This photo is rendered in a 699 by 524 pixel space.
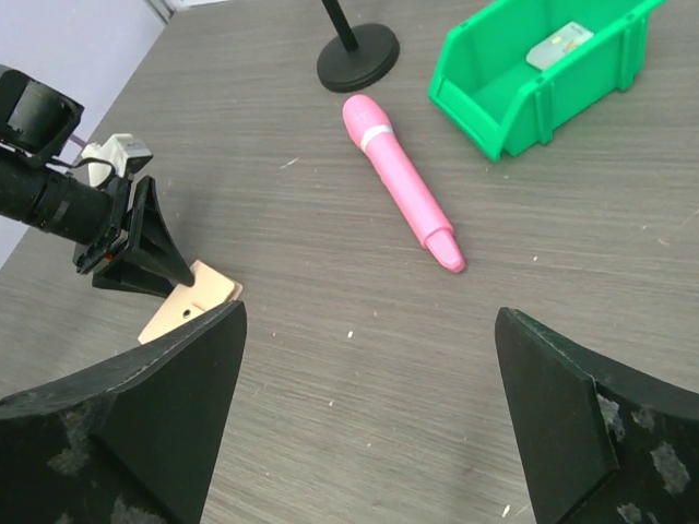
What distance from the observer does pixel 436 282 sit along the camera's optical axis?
0.414 metres

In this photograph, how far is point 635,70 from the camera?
1.338 feet

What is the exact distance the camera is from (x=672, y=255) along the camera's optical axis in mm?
344

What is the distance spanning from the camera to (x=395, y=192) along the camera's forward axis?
0.444 metres

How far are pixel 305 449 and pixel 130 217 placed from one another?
0.910 ft

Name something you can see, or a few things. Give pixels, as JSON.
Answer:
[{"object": "holder", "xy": [188, 306]}]

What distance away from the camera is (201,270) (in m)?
0.524

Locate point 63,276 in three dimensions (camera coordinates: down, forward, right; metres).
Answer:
(0.019, 0.633, -0.372)

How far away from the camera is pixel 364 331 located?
419mm

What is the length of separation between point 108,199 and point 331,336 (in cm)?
25.6

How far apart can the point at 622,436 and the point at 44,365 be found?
64.3 centimetres

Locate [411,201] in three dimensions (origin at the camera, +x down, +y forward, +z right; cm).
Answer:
(-5.5, 42.8, 5.6)

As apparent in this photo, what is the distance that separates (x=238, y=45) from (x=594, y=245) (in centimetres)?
61.4

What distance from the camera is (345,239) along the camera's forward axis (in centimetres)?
47.5

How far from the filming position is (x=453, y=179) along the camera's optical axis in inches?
18.05

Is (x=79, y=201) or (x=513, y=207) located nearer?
(x=513, y=207)

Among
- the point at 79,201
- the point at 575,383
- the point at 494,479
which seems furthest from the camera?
the point at 79,201

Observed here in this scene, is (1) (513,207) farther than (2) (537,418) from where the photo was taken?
Yes
